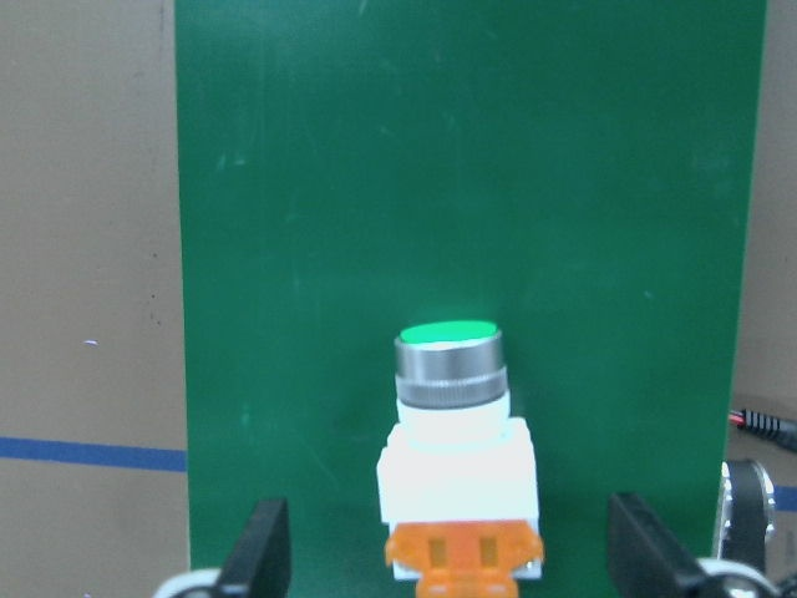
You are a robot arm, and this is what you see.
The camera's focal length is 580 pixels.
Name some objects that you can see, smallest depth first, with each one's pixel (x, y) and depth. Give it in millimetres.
- orange plastic part: [452, 560]; 129 mm
- white plastic block: [472, 464]; 133 mm
- silver metal cylinder: [455, 364]; 134 mm

